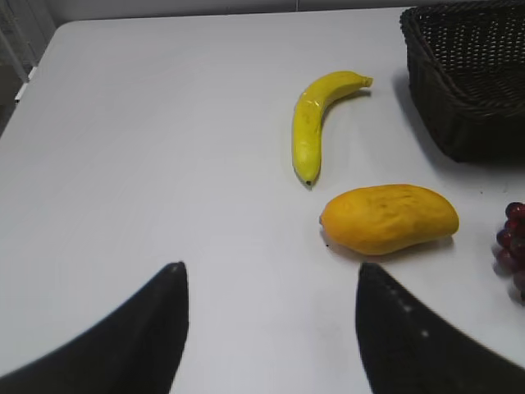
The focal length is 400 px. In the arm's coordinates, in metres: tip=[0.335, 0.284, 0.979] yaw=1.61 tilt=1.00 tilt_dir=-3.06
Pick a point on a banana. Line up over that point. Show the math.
Banana: at (316, 119)
Where the gripper would land: below the picture
Gap right in the picture ≈ 0.039 m
Gap up in the picture ≈ 0.263 m
Picture right, in the arm's axes = (cos(yaw), sin(yaw)) = (cos(1.61), sin(1.61)) = (-0.039, 0.999)
Picture up, in the arm's axes = (-sin(yaw), cos(yaw)) = (-0.999, -0.039)
Move = gap right × picture right + gap up × picture up = 0.039 × (-0.039, 0.999) + 0.263 × (-0.999, -0.039) = (-0.264, 0.029) m
Goal = tip + move = (0.335, 0.284) + (-0.264, 0.029) = (0.071, 0.313) m
Distance to move = √((-0.264)² + 0.029²) = 0.266 m
Already lined up (within 0.02 m)? 0.266 ≥ 0.02, so no
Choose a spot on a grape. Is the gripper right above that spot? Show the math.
Grape: at (513, 241)
Where the gripper would land: below the picture
Gap right in the picture ≈ 0.179 m
Gap up in the picture ≈ 0.106 m
Picture right, in the arm's axes = (cos(yaw), sin(yaw)) = (cos(1.61), sin(1.61)) = (-0.039, 0.999)
Picture up, in the arm's axes = (-sin(yaw), cos(yaw)) = (-0.999, -0.039)
Move = gap right × picture right + gap up × picture up = 0.179 × (-0.039, 0.999) + 0.106 × (-0.999, -0.039) = (-0.113, 0.175) m
Goal = tip + move = (0.335, 0.284) + (-0.113, 0.175) = (0.222, 0.459) m
Distance to move = √((-0.113)² + 0.175²) = 0.208 m
Lined up (within 0.02 m)? 0.208 ≥ 0.02, so no
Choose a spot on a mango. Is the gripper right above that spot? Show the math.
Mango: at (390, 218)
Where the gripper would land: below the picture
Gap right in the picture ≈ 0.087 m
Gap up in the picture ≈ 0.123 m
Picture right, in the arm's axes = (cos(yaw), sin(yaw)) = (cos(1.61), sin(1.61)) = (-0.039, 0.999)
Picture up, in the arm's axes = (-sin(yaw), cos(yaw)) = (-0.999, -0.039)
Move = gap right × picture right + gap up × picture up = 0.087 × (-0.039, 0.999) + 0.123 × (-0.999, -0.039) = (-0.126, 0.082) m
Goal = tip + move = (0.335, 0.284) + (-0.126, 0.082) = (0.209, 0.366) m
Distance to move = √((-0.126)² + 0.082²) = 0.150 m
Lined up (within 0.02 m)? 0.150 ≥ 0.02, so no
